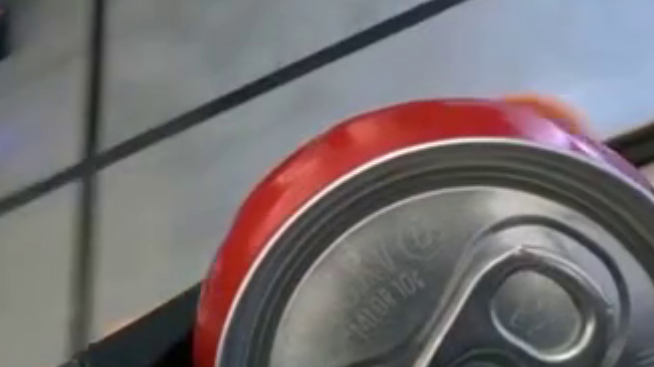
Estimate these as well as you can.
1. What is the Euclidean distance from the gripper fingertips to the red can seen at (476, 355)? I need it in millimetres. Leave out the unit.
37
